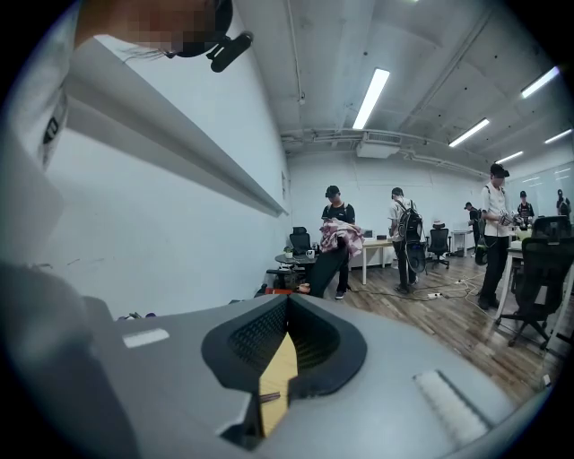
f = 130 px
Query: Checking: how far is point column 406, row 229 from my camera right now?
Result: 1.55 metres
Query: Checking: how far is point column 298, row 186 from my camera right now?
Result: 3.20 metres
Query: Checking: how far is point column 389, row 251 from my camera right now?
Result: 2.84 metres
Query: Checking: how far is point column 226, row 169 from my camera right now?
Result: 0.81 metres
Query: Checking: how far is point column 217, row 212 from my camera right now?
Result: 0.80 metres
Query: Checking: how far is point column 231, row 189 from my camera right now?
Result: 0.98 metres
